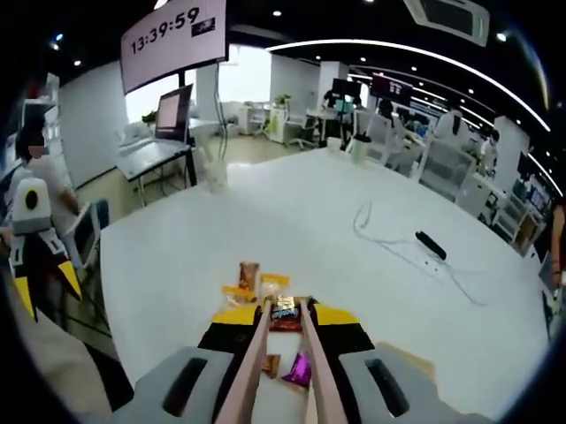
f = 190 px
1. Out of the small wrapped candy located at (285, 308) and the spot at pixel (409, 100), which one is the farther away?
the spot at pixel (409, 100)
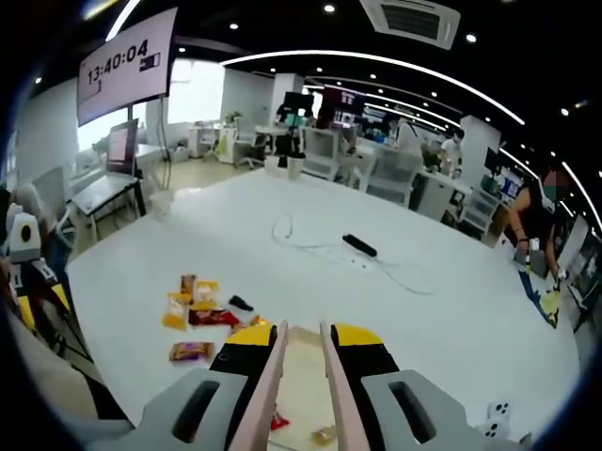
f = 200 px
2. Out of the spot at pixel (200, 165) and the spot at pixel (340, 292), which one is the farther away?
the spot at pixel (200, 165)
